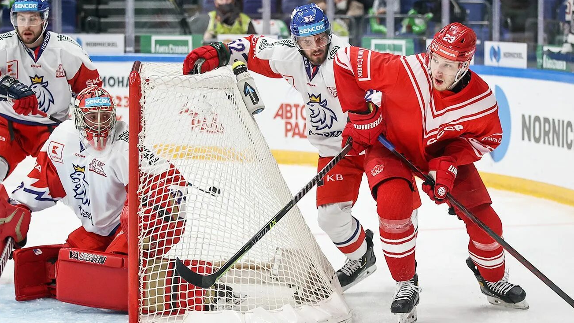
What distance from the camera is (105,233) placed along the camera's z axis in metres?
7.41

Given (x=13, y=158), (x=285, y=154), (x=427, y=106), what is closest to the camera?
(x=427, y=106)

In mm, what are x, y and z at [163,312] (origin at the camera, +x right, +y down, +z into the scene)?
(-445, 543, 6495)

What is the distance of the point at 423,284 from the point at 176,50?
8.12 m

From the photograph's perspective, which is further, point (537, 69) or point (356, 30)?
point (356, 30)

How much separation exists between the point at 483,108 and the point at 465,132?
161 millimetres

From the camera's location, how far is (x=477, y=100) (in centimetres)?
655

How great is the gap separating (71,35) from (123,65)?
80 cm

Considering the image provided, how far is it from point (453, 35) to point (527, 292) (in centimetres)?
178

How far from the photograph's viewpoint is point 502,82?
12.5 m

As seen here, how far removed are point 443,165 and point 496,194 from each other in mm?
5732

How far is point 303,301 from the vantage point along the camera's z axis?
6611mm

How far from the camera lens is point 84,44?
52.0 ft

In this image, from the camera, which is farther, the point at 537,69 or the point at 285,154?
the point at 285,154

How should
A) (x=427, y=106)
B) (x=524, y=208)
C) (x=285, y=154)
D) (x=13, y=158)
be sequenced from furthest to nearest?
(x=285, y=154) → (x=524, y=208) → (x=13, y=158) → (x=427, y=106)

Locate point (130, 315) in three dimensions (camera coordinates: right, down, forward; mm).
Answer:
(-541, 533, 6253)

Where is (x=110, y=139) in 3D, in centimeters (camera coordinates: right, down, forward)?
(-70, -9, 715)

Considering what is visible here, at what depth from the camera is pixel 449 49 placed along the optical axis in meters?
6.22

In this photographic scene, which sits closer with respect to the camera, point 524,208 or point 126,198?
point 126,198

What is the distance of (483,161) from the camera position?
41.8 ft

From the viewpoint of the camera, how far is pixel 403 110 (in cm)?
670

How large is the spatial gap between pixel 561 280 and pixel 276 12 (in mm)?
7902

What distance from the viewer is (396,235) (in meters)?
6.49
